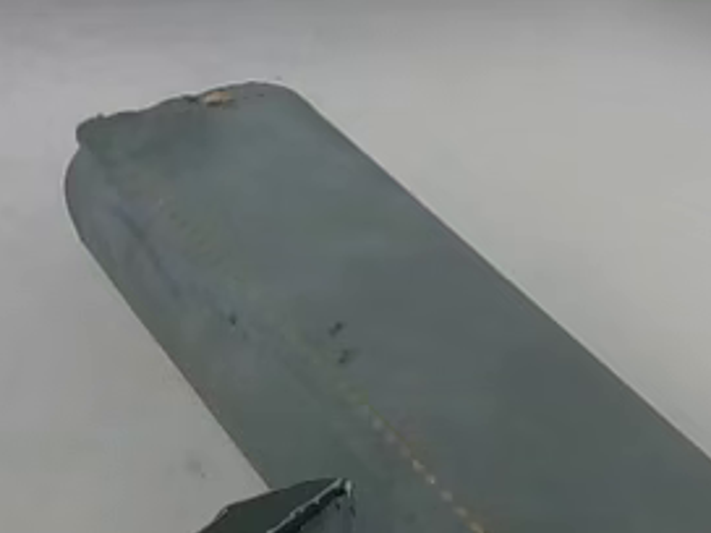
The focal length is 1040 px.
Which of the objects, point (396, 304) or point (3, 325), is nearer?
point (396, 304)

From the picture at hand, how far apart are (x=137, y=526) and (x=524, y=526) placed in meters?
0.069

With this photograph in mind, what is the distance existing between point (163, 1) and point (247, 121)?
0.376 ft

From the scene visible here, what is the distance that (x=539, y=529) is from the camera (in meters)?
0.139

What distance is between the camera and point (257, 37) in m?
0.304

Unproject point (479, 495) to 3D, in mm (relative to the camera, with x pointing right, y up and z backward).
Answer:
(18, -33, -144)

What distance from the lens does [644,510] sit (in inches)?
5.56

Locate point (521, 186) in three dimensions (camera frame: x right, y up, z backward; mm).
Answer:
(41, 19, -252)

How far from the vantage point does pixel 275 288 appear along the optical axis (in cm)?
17.9

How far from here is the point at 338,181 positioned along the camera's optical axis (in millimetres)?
205

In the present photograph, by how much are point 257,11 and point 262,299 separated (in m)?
0.161

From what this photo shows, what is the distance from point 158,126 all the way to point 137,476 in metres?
0.072

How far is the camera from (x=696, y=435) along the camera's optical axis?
19.1 centimetres

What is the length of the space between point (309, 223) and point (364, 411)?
48mm

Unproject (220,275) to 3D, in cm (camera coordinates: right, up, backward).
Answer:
(-2.3, -0.2, -18.2)

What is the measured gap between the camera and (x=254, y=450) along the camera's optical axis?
17.6cm

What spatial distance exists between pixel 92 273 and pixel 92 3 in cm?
12.0

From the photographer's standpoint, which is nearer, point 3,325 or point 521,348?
point 521,348

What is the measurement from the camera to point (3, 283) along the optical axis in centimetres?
21.9

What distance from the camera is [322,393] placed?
0.161 metres
